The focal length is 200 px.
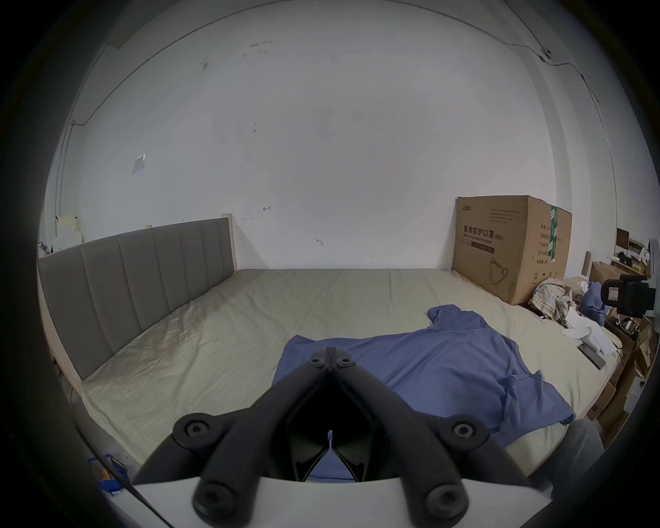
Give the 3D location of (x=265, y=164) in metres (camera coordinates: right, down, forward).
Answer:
(-0.409, -0.629, 1.077)

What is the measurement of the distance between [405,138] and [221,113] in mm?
1269

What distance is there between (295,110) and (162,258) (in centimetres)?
111.9

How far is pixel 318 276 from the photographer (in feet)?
3.489

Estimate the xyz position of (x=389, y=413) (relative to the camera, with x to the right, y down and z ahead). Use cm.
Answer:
(2.1, 5.2, 5.3)

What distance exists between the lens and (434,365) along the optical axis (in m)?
0.383

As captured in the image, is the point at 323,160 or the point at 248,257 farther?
the point at 248,257

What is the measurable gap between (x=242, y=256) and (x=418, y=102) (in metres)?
1.580

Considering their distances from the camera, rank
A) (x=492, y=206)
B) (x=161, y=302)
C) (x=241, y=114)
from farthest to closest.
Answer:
(x=241, y=114), (x=492, y=206), (x=161, y=302)

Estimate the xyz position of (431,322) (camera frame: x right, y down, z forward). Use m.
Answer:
(0.334, 0.193, 0.572)

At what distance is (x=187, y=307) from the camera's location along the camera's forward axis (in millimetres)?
664

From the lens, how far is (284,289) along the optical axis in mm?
875

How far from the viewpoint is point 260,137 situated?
102.7 cm

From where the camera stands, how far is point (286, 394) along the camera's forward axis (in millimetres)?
65

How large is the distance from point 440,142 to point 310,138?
83.3 centimetres

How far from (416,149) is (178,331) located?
1.492 m

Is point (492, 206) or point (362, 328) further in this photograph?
point (492, 206)

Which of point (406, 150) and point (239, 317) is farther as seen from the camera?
point (406, 150)

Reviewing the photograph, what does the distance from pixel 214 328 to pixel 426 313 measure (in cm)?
72.7

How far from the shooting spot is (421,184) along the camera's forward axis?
1.065m

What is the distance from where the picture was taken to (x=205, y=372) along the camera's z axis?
0.356m

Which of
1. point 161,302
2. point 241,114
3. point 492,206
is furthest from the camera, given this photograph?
point 241,114

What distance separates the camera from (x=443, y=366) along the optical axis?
0.373 m
